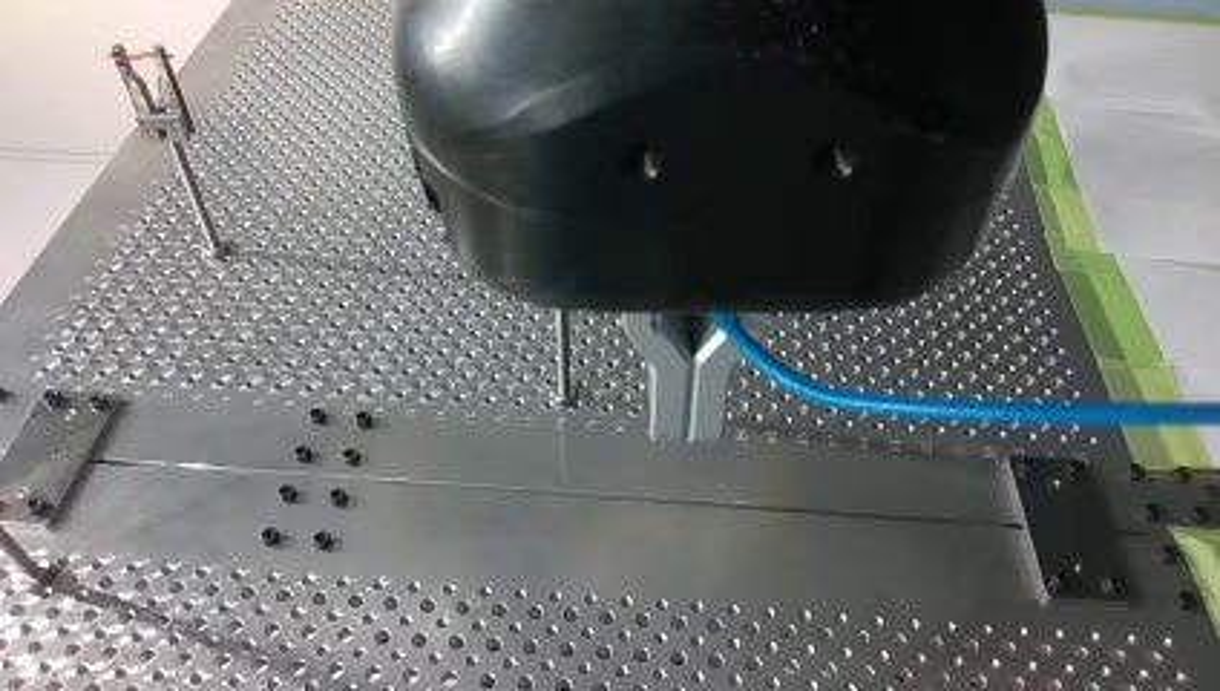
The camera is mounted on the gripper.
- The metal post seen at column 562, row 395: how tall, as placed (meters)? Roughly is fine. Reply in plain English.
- In this pose, the height of the metal post seen at column 562, row 395 is 0.07 meters.
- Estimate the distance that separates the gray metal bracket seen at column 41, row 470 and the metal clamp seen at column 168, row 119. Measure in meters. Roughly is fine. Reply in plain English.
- The direct distance between the gray metal bracket seen at column 41, row 470 and the metal clamp seen at column 168, row 119 works out to 0.24 meters.
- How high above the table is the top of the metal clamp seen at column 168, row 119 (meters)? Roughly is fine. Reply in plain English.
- Measured up from the table, the highest point of the metal clamp seen at column 168, row 119 is at 0.16 meters.
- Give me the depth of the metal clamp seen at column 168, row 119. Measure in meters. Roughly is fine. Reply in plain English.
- In camera coordinates, the metal clamp seen at column 168, row 119 has a depth of 0.58 meters.
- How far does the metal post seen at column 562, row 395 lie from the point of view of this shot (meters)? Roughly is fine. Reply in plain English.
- The metal post seen at column 562, row 395 sits 0.59 meters from the camera.
